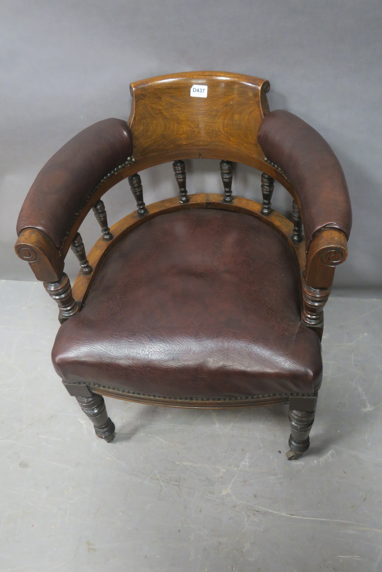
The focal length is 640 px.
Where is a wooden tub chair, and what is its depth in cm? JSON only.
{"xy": [192, 254], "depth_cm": 126.4}
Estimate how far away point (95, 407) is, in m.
1.30
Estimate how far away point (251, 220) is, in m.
1.33
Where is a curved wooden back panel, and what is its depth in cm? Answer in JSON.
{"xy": [198, 117], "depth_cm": 129.0}
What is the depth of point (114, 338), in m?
1.16
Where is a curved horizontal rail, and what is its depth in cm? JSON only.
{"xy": [172, 207], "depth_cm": 137.9}
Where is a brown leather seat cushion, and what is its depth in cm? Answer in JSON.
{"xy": [194, 314], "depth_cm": 115.9}
